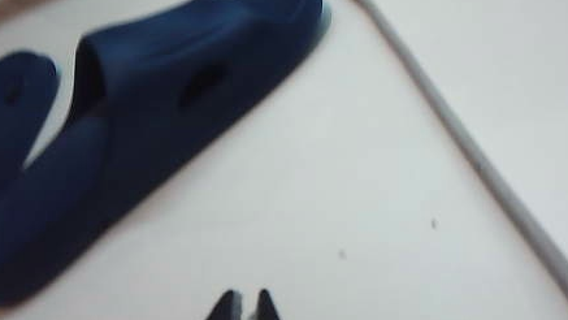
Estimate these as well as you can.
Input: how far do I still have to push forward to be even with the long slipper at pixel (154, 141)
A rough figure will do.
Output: about 0.21 m
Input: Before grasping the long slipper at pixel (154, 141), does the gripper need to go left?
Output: yes
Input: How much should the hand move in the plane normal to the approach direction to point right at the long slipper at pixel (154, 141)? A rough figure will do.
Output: left 0.08 m / down 0.13 m
